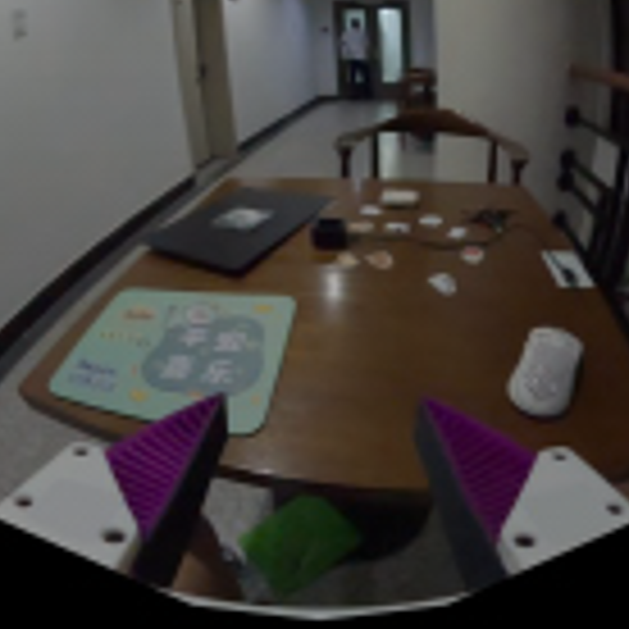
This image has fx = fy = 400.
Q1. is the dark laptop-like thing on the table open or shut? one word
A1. Shut

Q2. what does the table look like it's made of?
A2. It looks like it's made of brown wood.

Q3. How much more depth does the dark laptop at column 234, row 225 have than the brown wooden table at column 357, row 366? Measure in centimetres. Use a full sentence.
A3. In this image, the dark laptop at column 234, row 225 is behind the brown wooden table at column 357, row 366 by roughly 26.3 cm.

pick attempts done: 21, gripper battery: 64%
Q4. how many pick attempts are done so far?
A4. 21 pick attempts are done so far.

Q5. So how far away from us is the surface at column 357, row 38 in this picture? Measure in centimetres. Use a full sentence.
A5. The distance between the lens and the surface at column 357, row 38 is 551.4 cm.

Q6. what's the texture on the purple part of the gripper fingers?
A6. parallel ridges

Q7. Distance of the surface at column 494, row 225 from camera < 50 cm? True or false?
A7. False.

